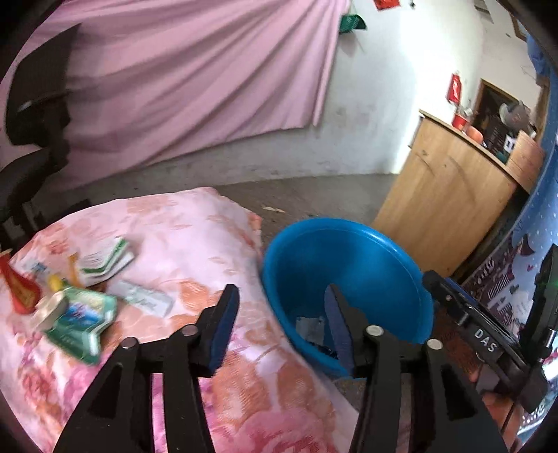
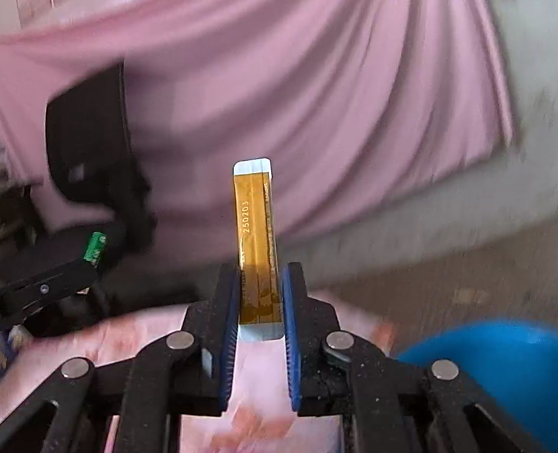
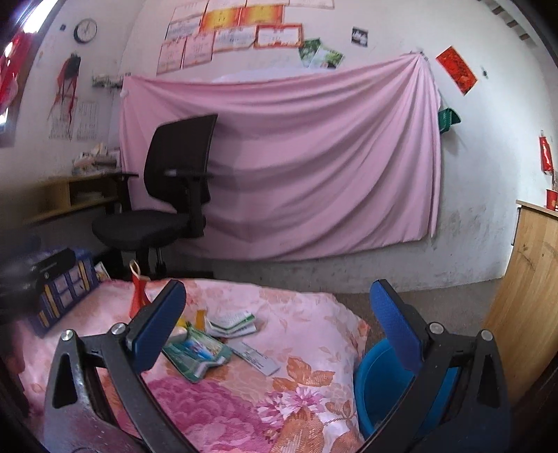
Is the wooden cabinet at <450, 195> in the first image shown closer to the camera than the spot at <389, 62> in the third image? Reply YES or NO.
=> YES.
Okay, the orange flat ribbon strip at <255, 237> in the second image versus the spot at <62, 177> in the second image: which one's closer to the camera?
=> orange flat ribbon strip at <255, 237> in the second image
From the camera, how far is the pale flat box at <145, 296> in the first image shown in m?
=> 0.164
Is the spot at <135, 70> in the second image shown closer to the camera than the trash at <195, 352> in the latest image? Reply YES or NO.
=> NO.
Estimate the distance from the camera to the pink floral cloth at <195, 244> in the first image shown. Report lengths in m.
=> 0.223
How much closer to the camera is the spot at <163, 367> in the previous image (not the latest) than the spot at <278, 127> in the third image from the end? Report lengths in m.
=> 0.953
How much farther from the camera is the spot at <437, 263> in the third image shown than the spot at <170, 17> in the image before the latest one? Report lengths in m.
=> 0.192
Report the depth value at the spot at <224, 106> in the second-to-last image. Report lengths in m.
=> 0.998
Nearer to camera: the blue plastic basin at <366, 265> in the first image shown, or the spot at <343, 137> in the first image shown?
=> blue plastic basin at <366, 265> in the first image shown
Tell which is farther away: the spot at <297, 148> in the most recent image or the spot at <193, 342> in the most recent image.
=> spot at <297, 148> in the most recent image
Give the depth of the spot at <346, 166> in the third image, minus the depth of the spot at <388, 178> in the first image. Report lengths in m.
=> -0.859
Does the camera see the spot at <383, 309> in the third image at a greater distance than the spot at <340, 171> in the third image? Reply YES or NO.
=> NO.
